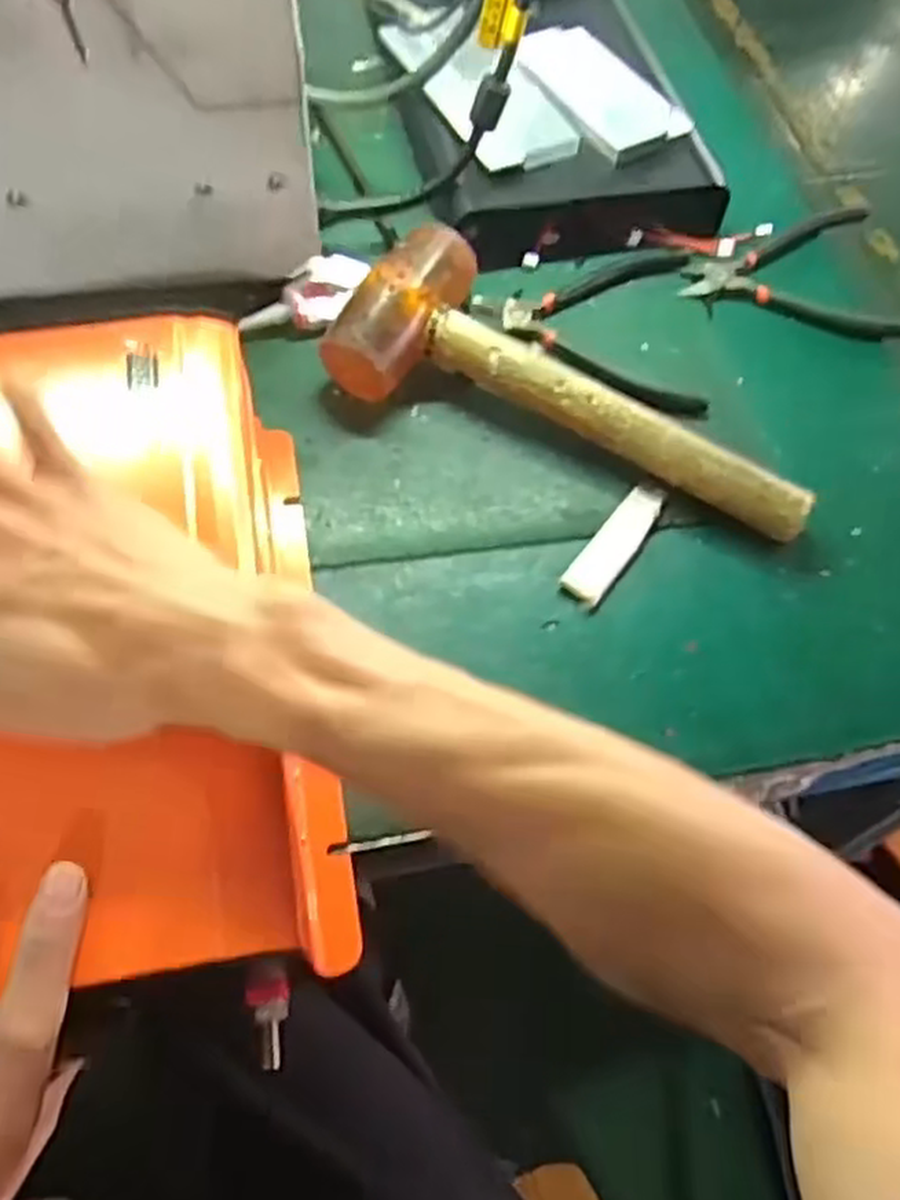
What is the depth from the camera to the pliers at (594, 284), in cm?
56.5
